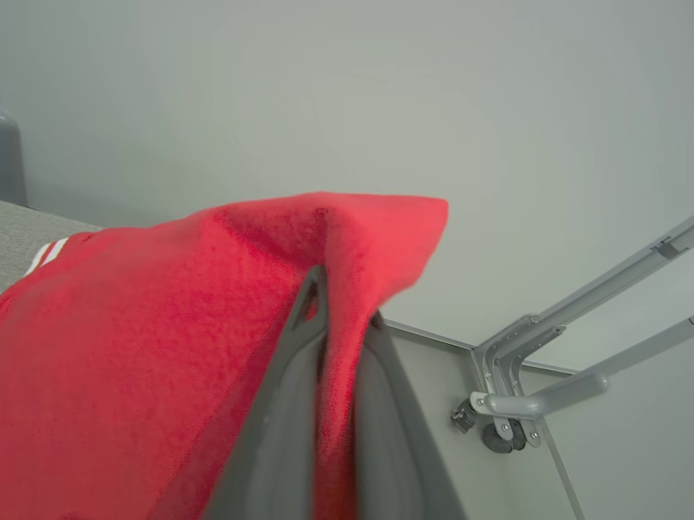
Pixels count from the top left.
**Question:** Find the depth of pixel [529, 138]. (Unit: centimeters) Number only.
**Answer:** 49.3

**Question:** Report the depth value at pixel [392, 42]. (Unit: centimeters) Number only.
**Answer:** 39.5

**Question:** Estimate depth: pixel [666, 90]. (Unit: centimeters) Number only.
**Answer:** 43.8

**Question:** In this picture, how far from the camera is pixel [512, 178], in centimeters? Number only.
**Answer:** 53.9

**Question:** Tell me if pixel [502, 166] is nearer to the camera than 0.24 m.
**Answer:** No.

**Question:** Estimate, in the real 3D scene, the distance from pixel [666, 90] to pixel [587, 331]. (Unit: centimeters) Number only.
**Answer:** 46.5

